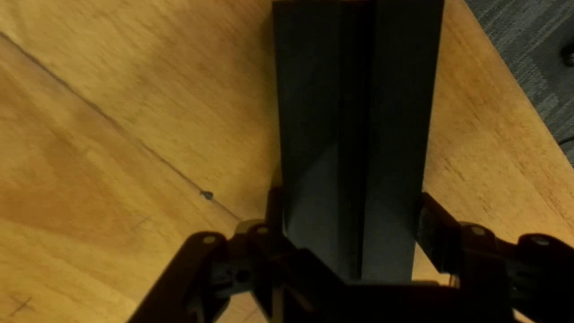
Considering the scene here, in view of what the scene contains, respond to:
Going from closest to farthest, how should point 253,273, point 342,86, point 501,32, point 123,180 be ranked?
point 253,273, point 342,86, point 123,180, point 501,32

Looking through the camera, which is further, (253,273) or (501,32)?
(501,32)

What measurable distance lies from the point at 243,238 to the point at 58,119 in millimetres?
99

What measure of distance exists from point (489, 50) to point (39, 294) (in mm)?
256

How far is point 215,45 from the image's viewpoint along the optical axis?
0.14 metres

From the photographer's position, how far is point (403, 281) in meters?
0.17

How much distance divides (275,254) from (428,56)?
3.86 inches

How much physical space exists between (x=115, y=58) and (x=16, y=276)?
0.13m

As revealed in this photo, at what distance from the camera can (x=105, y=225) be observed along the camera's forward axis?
0.542ft

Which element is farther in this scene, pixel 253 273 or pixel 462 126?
pixel 462 126

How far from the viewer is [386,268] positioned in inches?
6.78

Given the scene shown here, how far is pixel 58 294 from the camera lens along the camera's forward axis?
0.581 ft

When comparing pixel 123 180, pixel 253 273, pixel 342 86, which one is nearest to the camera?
pixel 253 273

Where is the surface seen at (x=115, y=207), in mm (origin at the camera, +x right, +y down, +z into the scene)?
(-85, 22, 162)

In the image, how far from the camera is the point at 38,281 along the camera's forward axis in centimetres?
17.3

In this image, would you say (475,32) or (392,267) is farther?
(392,267)

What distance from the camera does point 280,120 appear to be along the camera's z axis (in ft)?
0.48

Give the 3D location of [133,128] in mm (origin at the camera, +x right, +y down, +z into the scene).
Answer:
(-70, -16, 149)

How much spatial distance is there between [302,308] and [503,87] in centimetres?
14.1

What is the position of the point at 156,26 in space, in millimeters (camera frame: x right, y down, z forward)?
(-54, -56, 135)

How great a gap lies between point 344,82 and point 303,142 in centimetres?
3.1

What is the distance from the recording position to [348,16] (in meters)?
0.13

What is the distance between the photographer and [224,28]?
0.453 ft
